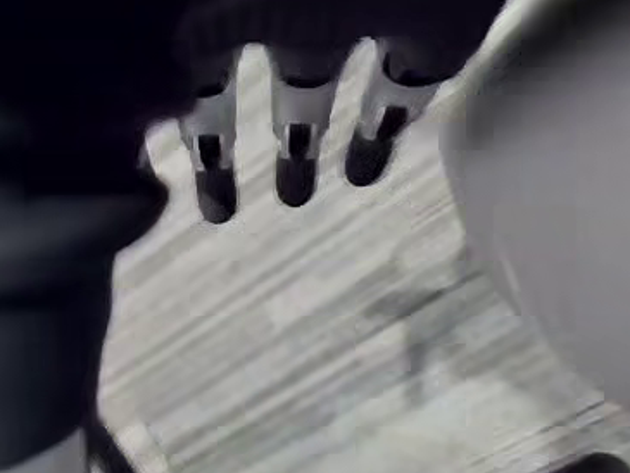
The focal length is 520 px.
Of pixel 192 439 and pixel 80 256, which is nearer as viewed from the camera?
pixel 80 256

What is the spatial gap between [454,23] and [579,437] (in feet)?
2.015

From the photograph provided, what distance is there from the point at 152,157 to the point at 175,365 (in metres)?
0.276

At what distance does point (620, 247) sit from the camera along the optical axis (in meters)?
0.131

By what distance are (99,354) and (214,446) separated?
0.655 m

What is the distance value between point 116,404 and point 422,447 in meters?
0.411

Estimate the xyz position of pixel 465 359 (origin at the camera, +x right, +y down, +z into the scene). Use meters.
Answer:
(0.165, 0.138, 0.601)

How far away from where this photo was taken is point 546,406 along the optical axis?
1.923 ft

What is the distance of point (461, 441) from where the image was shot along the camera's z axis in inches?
23.60

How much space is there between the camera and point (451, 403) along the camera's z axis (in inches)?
23.73

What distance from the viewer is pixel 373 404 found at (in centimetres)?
61.7

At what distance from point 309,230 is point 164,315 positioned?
8.85 inches

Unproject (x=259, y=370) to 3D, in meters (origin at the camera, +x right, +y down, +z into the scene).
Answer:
(-0.069, 0.168, 0.645)

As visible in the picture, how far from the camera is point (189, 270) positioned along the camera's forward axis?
0.667 meters

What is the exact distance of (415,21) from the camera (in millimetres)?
73

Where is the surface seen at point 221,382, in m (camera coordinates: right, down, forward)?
(-0.120, 0.189, 0.654)

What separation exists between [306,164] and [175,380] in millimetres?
565

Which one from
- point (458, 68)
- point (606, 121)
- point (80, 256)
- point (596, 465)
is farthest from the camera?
point (596, 465)

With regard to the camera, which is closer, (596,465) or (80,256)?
(80,256)

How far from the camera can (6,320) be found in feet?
0.152

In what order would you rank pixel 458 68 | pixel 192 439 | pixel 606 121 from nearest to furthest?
pixel 458 68, pixel 606 121, pixel 192 439

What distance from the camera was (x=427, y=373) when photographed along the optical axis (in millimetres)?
608

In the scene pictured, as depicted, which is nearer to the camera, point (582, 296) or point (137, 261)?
point (582, 296)
